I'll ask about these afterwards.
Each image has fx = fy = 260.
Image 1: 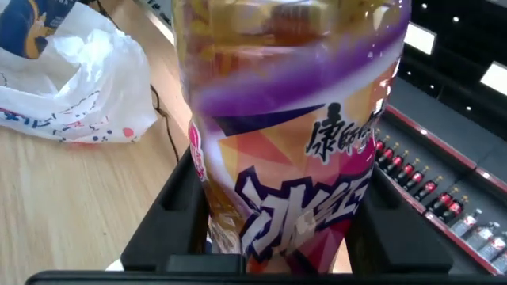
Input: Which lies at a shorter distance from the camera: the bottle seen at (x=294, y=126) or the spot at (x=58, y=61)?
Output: the bottle seen at (x=294, y=126)
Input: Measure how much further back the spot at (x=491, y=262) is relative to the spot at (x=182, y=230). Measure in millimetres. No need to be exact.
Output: roughly 1328 mm
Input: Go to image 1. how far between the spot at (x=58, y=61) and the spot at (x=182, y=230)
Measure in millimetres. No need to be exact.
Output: roughly 414 mm
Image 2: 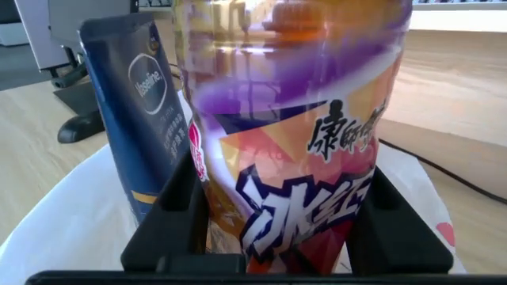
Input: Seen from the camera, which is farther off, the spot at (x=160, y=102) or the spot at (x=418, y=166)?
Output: the spot at (x=418, y=166)
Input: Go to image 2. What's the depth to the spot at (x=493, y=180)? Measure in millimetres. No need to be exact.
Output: roughly 296 mm
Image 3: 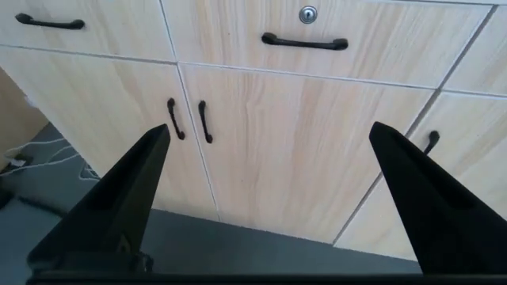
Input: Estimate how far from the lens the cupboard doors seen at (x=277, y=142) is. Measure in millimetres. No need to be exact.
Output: roughly 583 mm
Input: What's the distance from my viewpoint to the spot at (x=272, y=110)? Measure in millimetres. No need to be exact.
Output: roughly 514 mm
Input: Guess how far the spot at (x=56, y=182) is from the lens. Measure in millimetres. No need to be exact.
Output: roughly 1336 mm
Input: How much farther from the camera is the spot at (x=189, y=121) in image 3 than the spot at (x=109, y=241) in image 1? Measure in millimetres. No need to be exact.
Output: 271 mm
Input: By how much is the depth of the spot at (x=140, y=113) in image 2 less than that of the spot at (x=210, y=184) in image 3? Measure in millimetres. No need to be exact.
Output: 652 mm
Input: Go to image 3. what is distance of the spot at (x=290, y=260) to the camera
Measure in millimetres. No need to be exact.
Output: roughly 977 mm
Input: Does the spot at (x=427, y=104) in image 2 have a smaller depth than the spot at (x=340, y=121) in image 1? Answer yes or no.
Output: no
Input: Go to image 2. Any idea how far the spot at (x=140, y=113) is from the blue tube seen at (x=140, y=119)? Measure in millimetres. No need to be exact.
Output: roughly 3 mm
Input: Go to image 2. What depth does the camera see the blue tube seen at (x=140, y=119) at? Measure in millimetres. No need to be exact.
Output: roughly 125 mm
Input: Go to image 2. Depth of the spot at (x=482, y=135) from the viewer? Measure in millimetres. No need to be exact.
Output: roughly 355 mm
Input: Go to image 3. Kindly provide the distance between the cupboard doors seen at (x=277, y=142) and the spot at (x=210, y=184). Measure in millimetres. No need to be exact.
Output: roughly 292 mm
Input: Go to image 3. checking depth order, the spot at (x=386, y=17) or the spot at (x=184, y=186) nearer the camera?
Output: the spot at (x=386, y=17)
